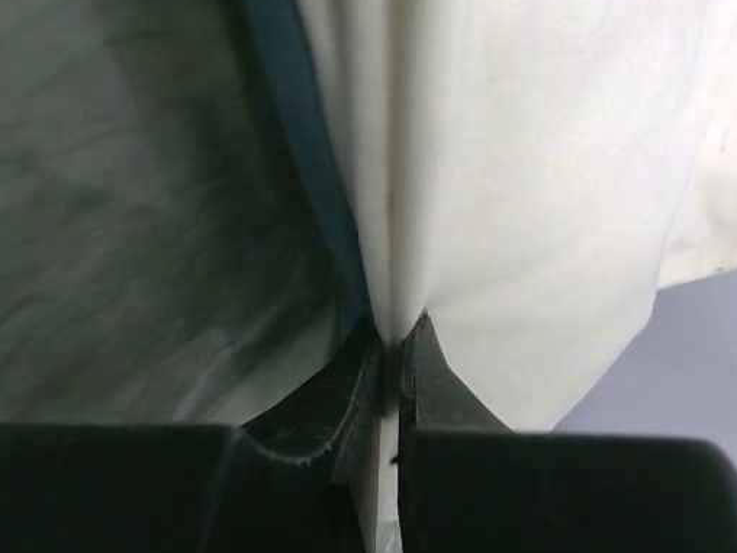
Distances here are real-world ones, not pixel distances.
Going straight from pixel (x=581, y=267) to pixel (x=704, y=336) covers 0.164 m.
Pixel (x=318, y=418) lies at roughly 0.082 m from the camera.
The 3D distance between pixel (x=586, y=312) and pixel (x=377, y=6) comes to 0.178 m.
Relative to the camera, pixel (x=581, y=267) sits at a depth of 0.225 m.
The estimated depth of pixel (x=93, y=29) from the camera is 0.093 m.
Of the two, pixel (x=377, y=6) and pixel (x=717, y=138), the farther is pixel (x=717, y=138).
